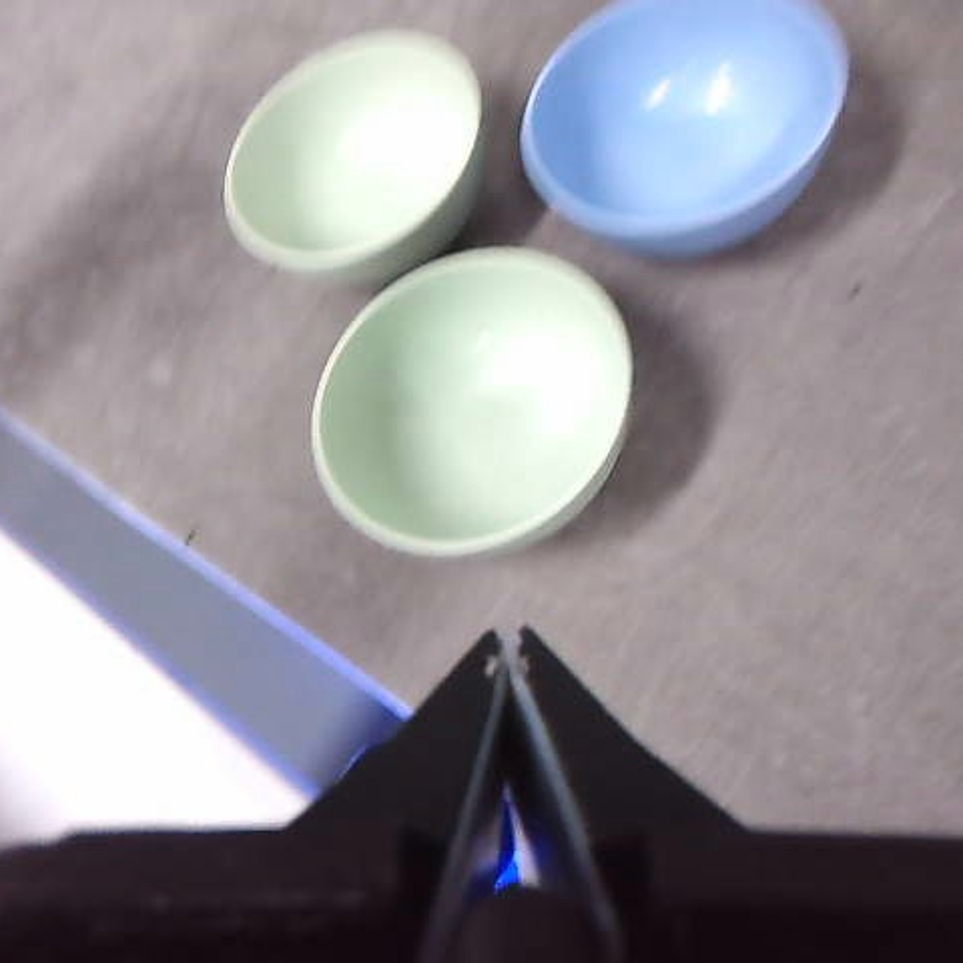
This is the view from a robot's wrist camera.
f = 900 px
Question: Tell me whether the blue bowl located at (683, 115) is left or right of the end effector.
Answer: Right.

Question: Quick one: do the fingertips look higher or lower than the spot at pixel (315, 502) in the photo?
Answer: Lower.

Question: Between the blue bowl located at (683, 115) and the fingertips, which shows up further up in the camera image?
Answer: The blue bowl located at (683, 115).

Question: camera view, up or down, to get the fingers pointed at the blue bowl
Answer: Up.

